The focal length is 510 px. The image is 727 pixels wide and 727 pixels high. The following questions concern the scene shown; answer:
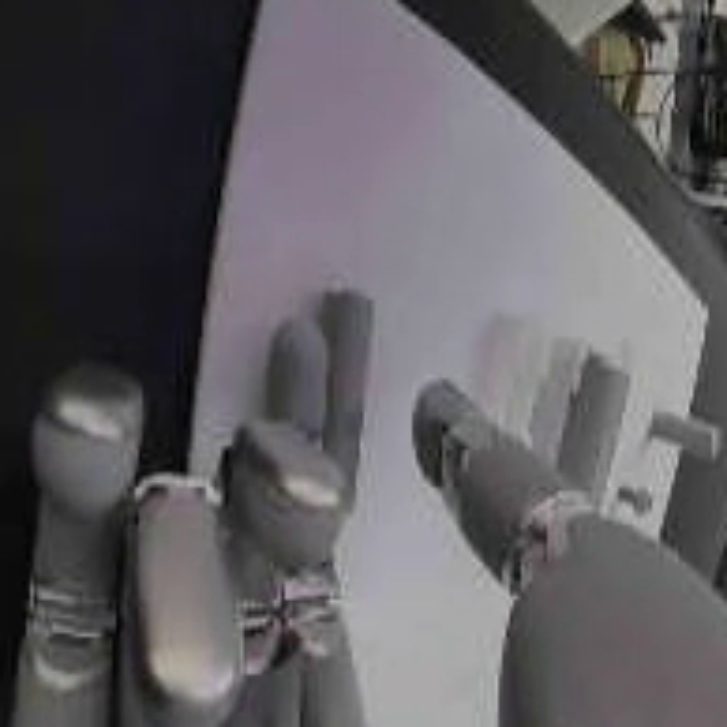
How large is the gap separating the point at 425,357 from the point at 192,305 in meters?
0.08

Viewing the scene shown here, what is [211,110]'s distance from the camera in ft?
0.40

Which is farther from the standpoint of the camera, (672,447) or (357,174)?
(672,447)

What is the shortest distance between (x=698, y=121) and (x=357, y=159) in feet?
4.11

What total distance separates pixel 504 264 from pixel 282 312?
93 mm

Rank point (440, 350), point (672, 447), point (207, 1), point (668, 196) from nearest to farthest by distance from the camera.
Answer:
point (207, 1), point (440, 350), point (668, 196), point (672, 447)

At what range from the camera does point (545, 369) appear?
0.19 m

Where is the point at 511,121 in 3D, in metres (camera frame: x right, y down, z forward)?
(0.055, -0.075, 0.183)

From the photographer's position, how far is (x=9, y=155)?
94 mm

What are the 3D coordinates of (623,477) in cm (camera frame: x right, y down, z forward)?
(15.8, 5.1, 27.8)

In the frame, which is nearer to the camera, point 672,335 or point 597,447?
point 597,447

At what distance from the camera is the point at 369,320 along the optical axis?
0.426 ft

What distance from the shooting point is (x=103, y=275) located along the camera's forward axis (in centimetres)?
11.0

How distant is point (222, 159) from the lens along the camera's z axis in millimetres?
124

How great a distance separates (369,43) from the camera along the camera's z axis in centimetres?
14.2

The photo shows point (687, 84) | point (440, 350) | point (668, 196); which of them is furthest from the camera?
point (687, 84)

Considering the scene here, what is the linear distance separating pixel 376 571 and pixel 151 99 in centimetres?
13.7

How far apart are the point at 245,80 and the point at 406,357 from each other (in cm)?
8.4

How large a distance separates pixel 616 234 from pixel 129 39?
0.739ft

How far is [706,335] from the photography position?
0.37m

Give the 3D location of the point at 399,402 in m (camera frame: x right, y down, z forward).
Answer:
(0.012, 0.010, 0.167)

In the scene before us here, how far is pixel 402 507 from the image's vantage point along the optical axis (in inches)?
6.87

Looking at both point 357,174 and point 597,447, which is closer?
point 357,174
